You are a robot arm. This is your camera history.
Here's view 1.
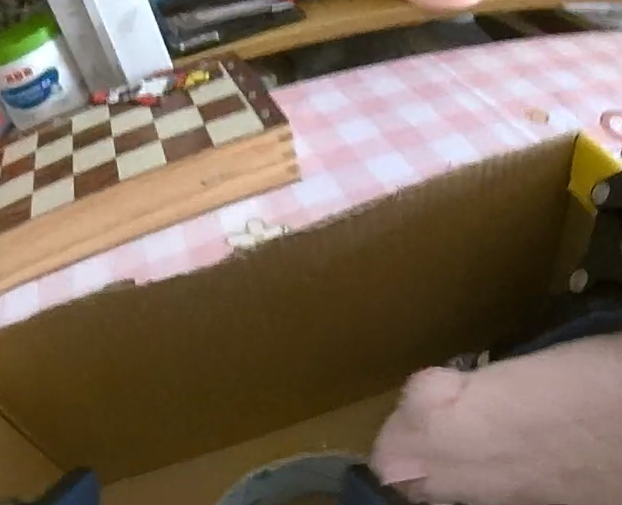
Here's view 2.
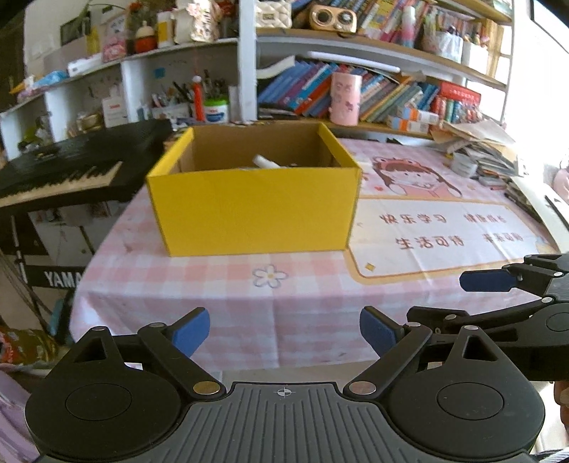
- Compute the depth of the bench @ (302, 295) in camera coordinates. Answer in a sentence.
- The bench @ (302, 295) has a depth from the camera of 28.9 cm.
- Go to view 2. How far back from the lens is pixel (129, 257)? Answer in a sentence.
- The camera depth at pixel (129, 257) is 32.3 cm.
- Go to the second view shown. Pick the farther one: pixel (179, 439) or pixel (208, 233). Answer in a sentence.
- Looking at pixel (179, 439) and pixel (208, 233), the one further back is pixel (208, 233).
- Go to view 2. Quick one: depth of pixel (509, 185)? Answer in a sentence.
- The image puts pixel (509, 185) at a depth of 56.1 cm.
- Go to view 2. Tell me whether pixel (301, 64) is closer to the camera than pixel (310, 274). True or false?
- False.
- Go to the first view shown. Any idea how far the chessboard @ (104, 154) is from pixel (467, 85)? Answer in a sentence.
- distance from the chessboard @ (104, 154) to pixel (467, 85) is roughly 29.3 cm
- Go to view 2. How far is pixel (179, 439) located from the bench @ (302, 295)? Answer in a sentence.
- The vector from pixel (179, 439) to the bench @ (302, 295) has a length of 25.2 cm.
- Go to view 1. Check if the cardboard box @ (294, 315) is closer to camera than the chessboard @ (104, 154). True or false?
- True.
